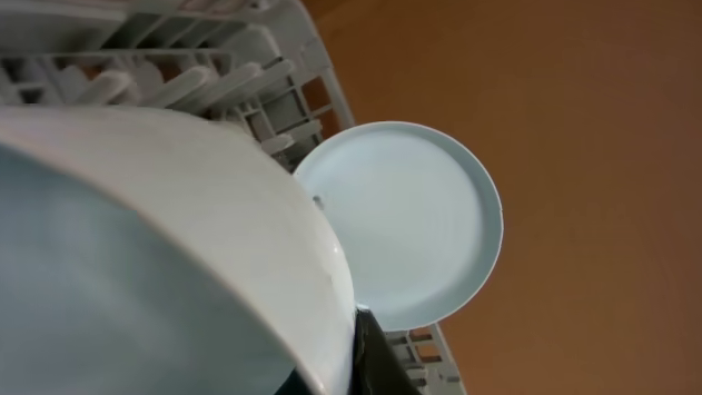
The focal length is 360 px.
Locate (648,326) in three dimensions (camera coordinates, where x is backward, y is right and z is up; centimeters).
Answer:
(-46.4, 38.2, -16.6)

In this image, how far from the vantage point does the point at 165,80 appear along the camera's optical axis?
0.990 feet

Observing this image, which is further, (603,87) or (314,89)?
(603,87)

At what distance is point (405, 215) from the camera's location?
330 millimetres

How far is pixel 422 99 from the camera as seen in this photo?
0.491 metres

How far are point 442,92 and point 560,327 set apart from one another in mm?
358

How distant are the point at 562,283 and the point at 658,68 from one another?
27.5 centimetres

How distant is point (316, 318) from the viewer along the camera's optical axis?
67 mm

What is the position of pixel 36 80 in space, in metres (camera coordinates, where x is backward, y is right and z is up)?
(-0.208, -0.185, 0.069)

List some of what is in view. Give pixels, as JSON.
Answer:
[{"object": "light blue bowl", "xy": [139, 253]}]

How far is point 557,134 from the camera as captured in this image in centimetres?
44.6

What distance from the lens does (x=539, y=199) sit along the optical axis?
466 millimetres

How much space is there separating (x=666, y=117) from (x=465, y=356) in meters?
0.399

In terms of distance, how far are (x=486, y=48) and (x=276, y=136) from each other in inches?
11.30

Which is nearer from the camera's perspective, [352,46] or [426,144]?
[426,144]

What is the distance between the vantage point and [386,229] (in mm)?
334

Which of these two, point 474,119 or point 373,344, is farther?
point 474,119

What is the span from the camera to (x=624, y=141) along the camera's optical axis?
423 mm
